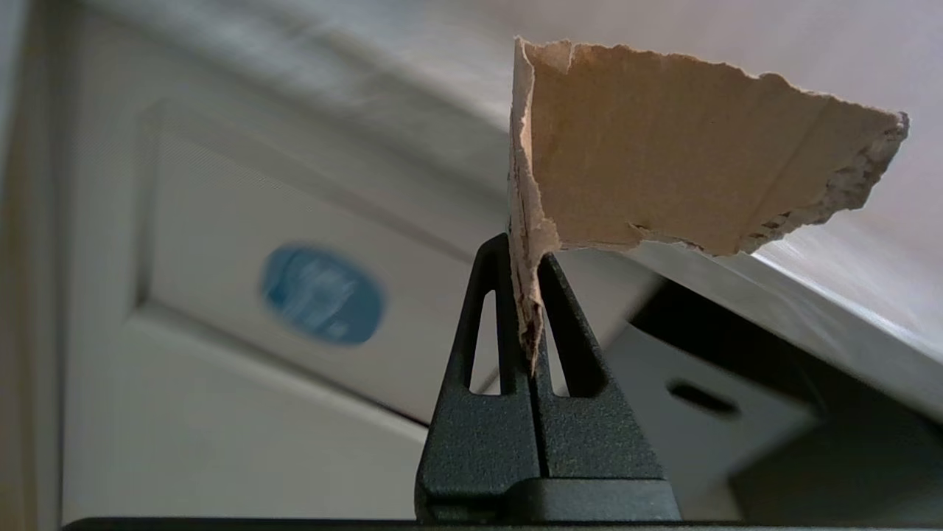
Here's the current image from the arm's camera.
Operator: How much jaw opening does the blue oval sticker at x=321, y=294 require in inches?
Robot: about 4 inches
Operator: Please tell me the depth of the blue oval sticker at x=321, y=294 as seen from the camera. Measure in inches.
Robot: about 14 inches
